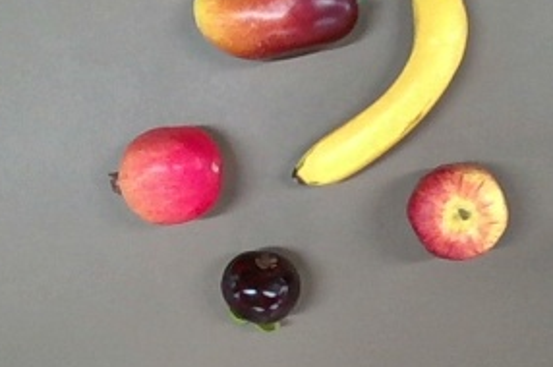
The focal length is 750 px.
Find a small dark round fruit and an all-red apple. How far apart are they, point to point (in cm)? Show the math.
Small dark round fruit: pixel (260, 284), depth ~ 57.0 cm
All-red apple: pixel (171, 174), depth ~ 54.9 cm
Offset across the image ~ 10.4 cm
Depth offset = 57.0 - 54.9 = 2.1 cm
Total distance = sqrt(offset across the image**2 + depth offset**2) = sqrt(10.4**2 + 2.1**2) = 10.6 cm
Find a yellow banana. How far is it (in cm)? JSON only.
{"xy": [422, 82], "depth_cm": 54.3}
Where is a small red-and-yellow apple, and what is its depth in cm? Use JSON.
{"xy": [459, 211], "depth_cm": 52.8}
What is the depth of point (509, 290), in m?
0.596
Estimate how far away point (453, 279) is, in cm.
60.2
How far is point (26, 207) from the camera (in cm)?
64.0
